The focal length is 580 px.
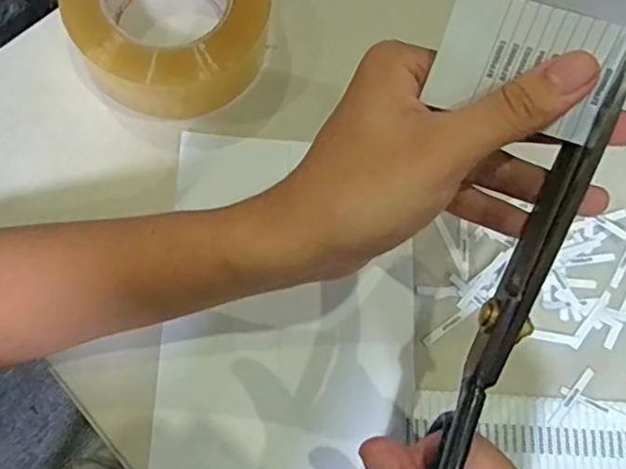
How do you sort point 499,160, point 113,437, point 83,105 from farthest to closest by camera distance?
1. point 83,105
2. point 113,437
3. point 499,160

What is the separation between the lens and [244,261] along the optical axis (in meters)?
0.23

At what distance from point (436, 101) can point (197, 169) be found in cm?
18.5

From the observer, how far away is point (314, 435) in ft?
1.11

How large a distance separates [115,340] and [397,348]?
0.17 metres

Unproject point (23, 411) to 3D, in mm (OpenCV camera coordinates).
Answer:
(-512, 310, 990)

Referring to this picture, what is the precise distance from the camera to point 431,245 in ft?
1.24

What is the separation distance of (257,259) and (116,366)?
0.16 metres

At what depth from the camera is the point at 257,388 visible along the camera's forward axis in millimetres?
339

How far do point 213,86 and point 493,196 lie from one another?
0.20m

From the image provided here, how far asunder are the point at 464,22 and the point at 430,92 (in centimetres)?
2.7

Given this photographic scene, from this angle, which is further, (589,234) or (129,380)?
(589,234)

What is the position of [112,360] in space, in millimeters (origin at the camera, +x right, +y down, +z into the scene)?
(-119, 74, 335)

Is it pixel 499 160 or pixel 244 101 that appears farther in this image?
pixel 244 101

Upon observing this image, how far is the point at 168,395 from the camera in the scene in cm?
33.3

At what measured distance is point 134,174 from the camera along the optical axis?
1.178 feet

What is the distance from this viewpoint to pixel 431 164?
0.21 m

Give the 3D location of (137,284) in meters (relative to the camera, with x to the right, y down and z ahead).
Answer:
(-0.076, 0.021, 0.244)

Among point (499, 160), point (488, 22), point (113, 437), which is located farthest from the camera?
point (113, 437)

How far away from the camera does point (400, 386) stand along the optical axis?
1.157 ft

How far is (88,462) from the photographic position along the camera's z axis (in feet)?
1.57

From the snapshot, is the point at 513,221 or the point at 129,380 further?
the point at 129,380

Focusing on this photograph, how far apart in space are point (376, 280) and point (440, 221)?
0.06 m
